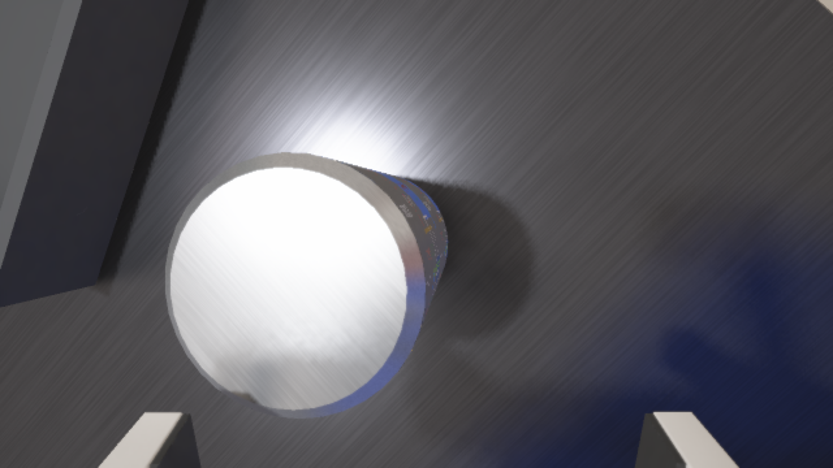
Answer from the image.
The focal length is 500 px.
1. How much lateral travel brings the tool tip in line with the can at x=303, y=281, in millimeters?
Left: 27 mm
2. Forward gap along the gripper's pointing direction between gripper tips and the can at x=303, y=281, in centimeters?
Around 2.1 cm
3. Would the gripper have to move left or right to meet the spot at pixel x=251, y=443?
Left
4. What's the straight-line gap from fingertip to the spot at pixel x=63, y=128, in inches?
Around 7.5 in
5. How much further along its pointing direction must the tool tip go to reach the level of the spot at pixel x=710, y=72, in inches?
Around 5.6 in
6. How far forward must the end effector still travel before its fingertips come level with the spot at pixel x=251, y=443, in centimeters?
Around 11.6 cm
